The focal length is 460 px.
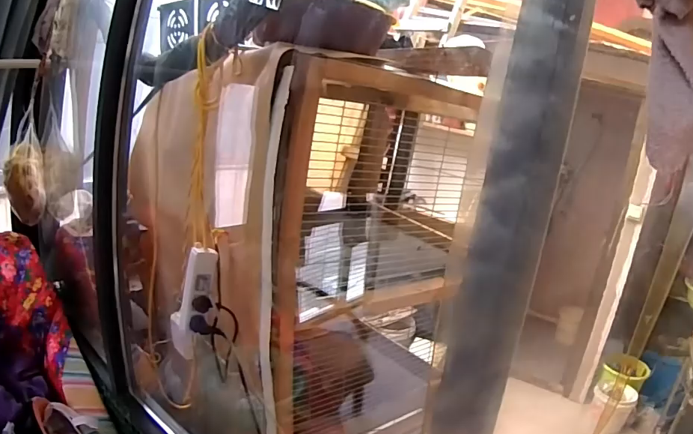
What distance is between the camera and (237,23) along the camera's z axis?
52.02 inches

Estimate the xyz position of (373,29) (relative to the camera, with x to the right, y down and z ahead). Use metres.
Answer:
(0.037, -0.363, 0.851)

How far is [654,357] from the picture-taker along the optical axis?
2.370 meters

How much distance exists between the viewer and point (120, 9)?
0.857 meters

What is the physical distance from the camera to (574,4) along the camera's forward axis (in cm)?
27.2

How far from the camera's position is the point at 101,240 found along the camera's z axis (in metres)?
0.971

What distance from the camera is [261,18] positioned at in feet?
4.640

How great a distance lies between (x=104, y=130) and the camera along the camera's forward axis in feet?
2.987

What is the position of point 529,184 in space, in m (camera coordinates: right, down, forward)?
(0.152, -0.028, 0.364)

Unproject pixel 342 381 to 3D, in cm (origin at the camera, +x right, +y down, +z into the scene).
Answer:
(-3.2, 55.7, 152.2)

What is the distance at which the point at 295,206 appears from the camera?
0.830 m

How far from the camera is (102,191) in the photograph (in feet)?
3.103
